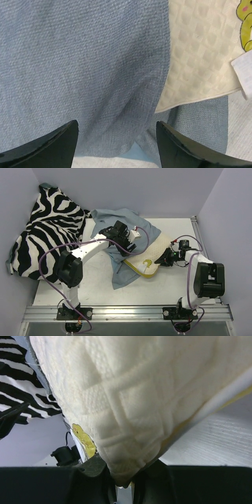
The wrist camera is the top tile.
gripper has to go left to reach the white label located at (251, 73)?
no
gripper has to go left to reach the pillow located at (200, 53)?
no
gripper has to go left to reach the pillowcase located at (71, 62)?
yes
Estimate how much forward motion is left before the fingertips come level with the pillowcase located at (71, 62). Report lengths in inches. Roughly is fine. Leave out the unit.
2
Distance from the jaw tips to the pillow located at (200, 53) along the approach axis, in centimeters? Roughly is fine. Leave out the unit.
6
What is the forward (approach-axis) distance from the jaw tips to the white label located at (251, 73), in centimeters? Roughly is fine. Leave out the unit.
5
